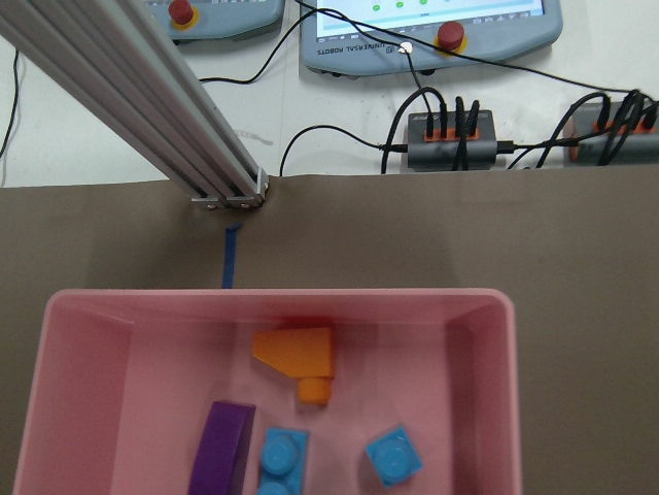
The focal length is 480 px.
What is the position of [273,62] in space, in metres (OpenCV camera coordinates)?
(-0.075, -0.238, 0.619)

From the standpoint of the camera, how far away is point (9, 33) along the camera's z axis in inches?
9.06

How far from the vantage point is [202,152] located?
35.0cm

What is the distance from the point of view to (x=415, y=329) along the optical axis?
39.6 cm

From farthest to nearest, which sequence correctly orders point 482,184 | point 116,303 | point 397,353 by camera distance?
point 482,184 → point 397,353 → point 116,303

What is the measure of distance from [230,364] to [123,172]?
333 mm

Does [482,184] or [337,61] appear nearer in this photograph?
[482,184]

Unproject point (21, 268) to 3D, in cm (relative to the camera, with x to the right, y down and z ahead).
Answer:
(-30.8, 2.3, 47.3)

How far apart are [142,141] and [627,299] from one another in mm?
389

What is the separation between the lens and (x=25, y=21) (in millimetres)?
223

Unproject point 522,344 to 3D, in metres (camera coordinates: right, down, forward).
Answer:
(0.154, 0.079, 0.382)

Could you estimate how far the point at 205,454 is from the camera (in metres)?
0.36

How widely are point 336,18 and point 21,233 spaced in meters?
0.43

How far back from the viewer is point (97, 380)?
38.9 centimetres

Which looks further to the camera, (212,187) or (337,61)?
(337,61)

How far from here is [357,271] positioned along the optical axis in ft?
1.37

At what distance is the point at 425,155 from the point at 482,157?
0.06 metres

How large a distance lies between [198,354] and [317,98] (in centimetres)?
34.4

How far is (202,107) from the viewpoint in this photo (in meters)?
0.32

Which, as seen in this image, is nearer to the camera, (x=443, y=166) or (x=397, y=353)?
(x=397, y=353)

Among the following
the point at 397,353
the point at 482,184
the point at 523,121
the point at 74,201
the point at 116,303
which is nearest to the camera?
the point at 116,303

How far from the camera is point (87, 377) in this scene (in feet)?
1.24

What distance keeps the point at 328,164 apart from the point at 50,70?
0.34m
